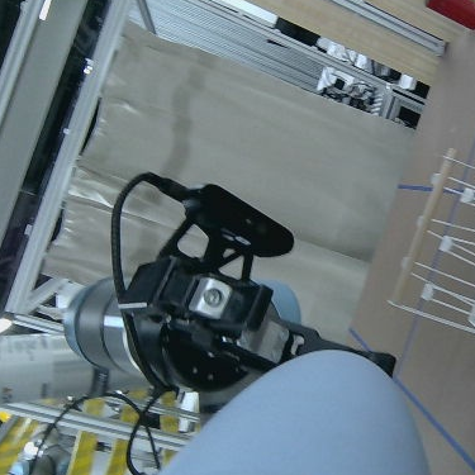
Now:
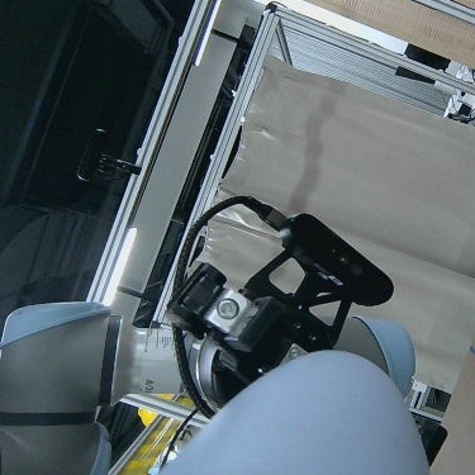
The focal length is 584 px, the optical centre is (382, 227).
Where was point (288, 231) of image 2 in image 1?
moved
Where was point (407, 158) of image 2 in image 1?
[281, 137]
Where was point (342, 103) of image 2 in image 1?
[212, 77]
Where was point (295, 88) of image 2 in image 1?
[159, 60]
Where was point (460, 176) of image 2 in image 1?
[335, 156]
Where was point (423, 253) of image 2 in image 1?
[300, 233]
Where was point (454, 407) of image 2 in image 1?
hidden
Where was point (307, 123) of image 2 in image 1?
[173, 99]
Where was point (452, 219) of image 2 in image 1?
[328, 199]
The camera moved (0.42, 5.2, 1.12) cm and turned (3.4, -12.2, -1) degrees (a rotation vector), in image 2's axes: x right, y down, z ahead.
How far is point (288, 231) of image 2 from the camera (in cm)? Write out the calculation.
Same point in image 1: it moved, so can't triangulate
Estimated depth ≈ 39.4 cm
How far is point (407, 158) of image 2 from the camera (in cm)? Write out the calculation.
Same point in image 1: (281, 137)
Lens distortion: small
Without the rotation = (281, 137) rotated by (-3.4, 12.2, 1) degrees = (408, 173)
Shift in y = 173 - 158 = 15 px
Pixels from centre = 173 - 227 = -54 px
Depth = (focal length × move down - pixels from centre × move ahead) / shift = (584 × 5.2 - (-54) × 1.12) / 15 = (3036.8 - (-60.48)) / 15 = 3097.28 / 15 = 206.5 cm
